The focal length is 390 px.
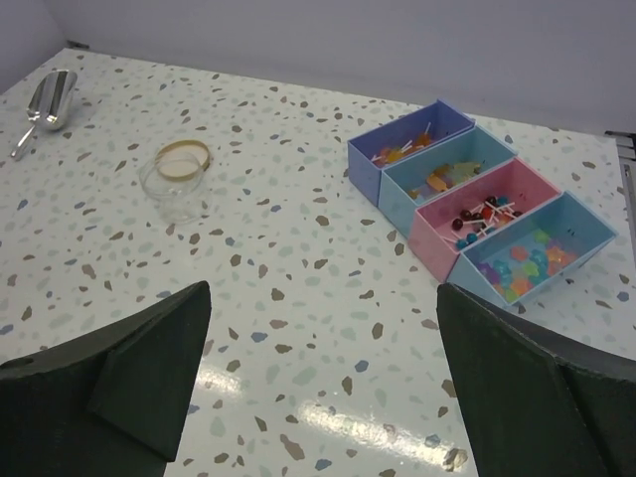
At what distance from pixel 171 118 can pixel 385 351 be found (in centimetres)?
54.6

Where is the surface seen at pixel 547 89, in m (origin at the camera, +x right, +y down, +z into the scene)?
(0.364, -0.254, 0.636)

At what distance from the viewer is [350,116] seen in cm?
68.0

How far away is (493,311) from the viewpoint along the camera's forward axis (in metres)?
0.108

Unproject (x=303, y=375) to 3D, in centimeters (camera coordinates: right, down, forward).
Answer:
(-2.4, 14.2, 42.5)

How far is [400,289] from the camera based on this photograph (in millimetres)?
482

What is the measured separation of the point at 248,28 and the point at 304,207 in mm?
392

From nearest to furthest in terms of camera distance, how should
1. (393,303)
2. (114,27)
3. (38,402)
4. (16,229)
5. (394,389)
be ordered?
(38,402)
(394,389)
(393,303)
(16,229)
(114,27)

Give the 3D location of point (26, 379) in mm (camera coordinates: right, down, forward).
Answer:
(-46, 21, 59)

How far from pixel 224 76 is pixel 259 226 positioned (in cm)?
39.4

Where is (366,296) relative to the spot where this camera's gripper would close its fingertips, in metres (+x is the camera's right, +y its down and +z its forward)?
(0.051, 0.045, 0.328)

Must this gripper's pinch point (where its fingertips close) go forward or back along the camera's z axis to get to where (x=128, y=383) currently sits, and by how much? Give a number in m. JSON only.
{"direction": "back", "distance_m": 0.061}

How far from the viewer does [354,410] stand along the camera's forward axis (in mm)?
402

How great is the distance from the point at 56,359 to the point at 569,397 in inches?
3.80

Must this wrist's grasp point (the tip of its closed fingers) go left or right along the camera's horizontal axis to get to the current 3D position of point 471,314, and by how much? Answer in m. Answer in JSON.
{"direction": "right", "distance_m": 0.044}

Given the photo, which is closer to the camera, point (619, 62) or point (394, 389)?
point (394, 389)

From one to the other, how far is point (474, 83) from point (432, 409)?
1.769 feet

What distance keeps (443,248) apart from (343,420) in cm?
21.3

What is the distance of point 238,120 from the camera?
0.682 meters

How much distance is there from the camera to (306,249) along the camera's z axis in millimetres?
520

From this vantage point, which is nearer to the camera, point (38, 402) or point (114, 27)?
point (38, 402)

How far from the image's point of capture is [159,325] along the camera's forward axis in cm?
10.5

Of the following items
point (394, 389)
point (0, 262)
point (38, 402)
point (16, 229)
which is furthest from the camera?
point (16, 229)

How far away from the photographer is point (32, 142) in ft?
2.176

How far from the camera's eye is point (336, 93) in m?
0.720

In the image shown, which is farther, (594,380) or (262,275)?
(262,275)

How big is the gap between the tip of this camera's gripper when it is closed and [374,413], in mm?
299
